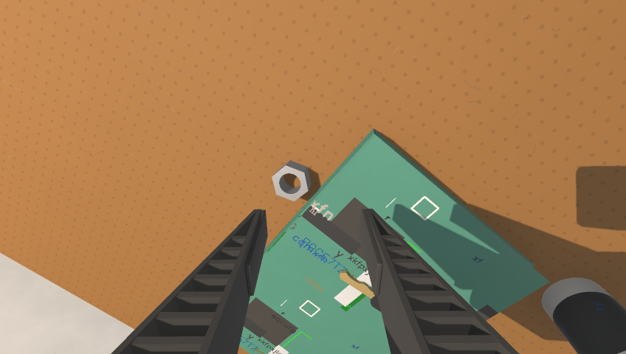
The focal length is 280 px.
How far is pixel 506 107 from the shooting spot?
7.18 inches

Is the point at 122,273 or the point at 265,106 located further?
the point at 122,273

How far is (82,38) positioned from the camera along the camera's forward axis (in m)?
0.214

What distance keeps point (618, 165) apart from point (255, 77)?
0.250m

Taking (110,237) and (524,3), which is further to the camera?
(110,237)

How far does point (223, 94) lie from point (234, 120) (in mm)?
20

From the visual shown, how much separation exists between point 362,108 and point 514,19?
100 mm

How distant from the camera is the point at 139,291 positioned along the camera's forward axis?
302 millimetres

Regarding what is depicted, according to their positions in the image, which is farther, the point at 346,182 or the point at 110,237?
the point at 110,237

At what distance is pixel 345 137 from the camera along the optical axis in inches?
8.15

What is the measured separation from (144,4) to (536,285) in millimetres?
343

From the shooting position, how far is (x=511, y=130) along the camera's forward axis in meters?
0.187

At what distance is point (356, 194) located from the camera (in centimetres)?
20.0

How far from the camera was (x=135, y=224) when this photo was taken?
0.886ft

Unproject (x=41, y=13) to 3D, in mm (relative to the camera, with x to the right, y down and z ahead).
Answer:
(-205, -124, 212)

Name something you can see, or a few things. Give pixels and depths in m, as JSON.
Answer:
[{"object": "key", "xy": [361, 288], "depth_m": 0.224}, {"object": "nut", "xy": [289, 189], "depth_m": 0.222}, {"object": "book", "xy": [331, 245], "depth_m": 0.219}]

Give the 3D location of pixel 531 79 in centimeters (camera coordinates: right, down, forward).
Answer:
(13.6, -6.1, 17.5)

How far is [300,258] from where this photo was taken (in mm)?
228
